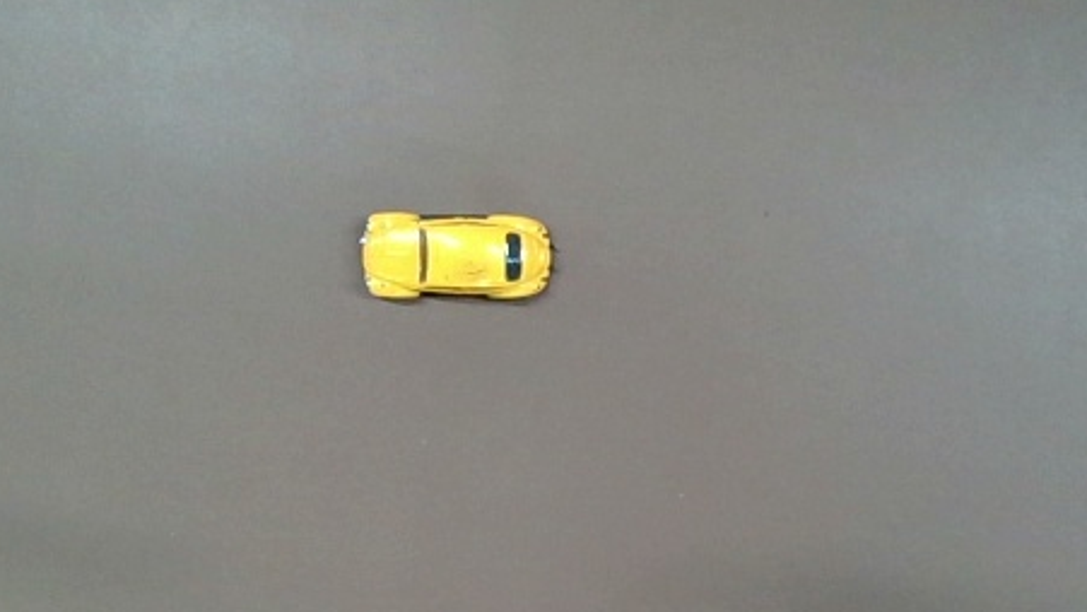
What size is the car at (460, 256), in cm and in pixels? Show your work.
Physical size ≈ 10.7 cm
Edges: (362, 256), (553, 256)
Size in the image = 553 - 362 = 191 px
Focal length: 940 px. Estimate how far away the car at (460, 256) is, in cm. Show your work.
Depth = focal length · physical size / size in the image = 940 · 10.7 / 191 = 52.7 cm
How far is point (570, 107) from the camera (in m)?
0.53
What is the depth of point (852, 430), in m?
0.55
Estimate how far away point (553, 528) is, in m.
0.57
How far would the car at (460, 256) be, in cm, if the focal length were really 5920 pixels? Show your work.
Depth = focal length · physical size / size in the image = 5920 · 10.7 / 191 = 331.6 cm
